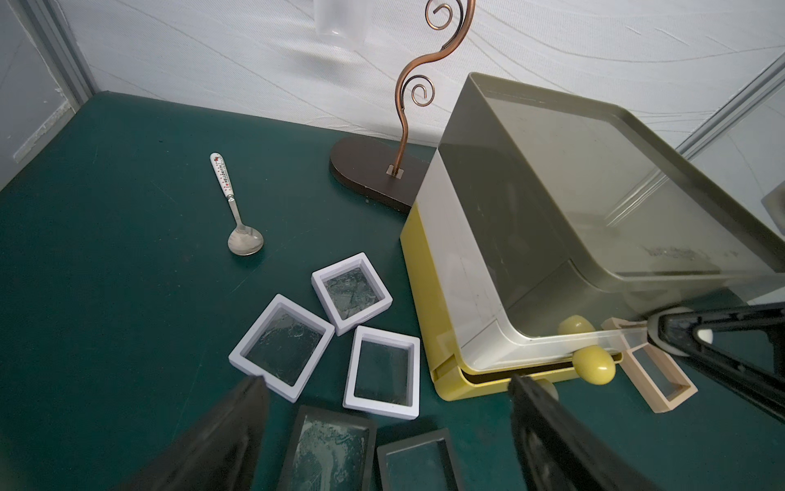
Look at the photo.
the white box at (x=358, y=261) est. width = 7.1 centimeters
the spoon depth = 31.1 centimeters
